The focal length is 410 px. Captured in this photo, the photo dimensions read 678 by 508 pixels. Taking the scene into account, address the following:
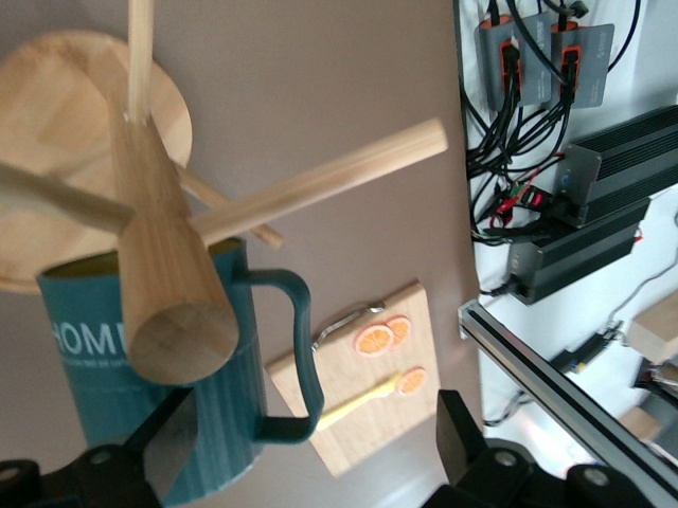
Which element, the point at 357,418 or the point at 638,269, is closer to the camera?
the point at 357,418

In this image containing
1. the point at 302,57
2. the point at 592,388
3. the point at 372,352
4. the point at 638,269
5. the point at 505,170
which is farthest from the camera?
the point at 592,388

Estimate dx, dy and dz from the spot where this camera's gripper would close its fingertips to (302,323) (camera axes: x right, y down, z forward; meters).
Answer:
(-0.006, -0.036, 0.003)

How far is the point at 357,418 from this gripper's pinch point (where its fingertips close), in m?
0.54

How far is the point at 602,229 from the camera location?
2.101 ft

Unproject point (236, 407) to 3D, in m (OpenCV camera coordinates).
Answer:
(-0.041, 0.058, 0.159)

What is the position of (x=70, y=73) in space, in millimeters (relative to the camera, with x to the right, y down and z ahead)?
(-188, -128, 281)

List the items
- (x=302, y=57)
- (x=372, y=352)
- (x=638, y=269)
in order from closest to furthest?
(x=302, y=57)
(x=372, y=352)
(x=638, y=269)

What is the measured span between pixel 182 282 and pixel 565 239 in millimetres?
634

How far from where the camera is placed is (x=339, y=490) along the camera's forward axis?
0.80m

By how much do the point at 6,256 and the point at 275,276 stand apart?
0.945 ft

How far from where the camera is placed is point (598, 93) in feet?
1.57

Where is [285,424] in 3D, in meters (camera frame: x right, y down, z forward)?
(-0.024, 0.071, 0.175)

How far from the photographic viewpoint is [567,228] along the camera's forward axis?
0.61 m

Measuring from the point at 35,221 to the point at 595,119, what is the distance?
2.234ft

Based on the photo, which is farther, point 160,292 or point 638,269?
point 638,269

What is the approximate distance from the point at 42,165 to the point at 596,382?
1.39 metres

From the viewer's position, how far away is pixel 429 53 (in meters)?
0.41

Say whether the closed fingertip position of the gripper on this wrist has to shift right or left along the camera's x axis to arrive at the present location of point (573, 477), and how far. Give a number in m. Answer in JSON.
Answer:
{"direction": "right", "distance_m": 0.066}

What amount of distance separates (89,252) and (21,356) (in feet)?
0.42

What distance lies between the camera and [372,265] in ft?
1.71

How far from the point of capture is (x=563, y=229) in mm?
614

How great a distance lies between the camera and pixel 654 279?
1005 mm

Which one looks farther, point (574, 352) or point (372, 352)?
point (574, 352)

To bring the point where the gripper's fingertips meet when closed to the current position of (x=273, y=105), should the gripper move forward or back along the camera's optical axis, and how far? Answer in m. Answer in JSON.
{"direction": "forward", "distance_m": 0.200}

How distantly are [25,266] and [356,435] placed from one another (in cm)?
54.0

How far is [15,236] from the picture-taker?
314 mm
